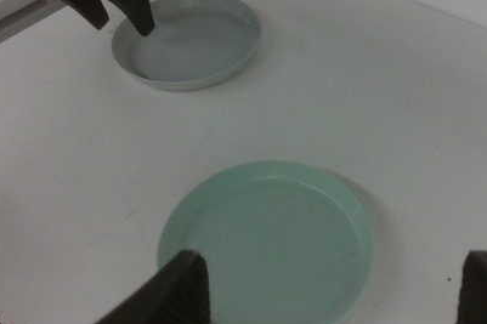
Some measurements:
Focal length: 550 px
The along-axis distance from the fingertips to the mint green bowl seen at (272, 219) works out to 35.6 centimetres.
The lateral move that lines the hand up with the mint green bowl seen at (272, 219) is 4.0 centimetres left.
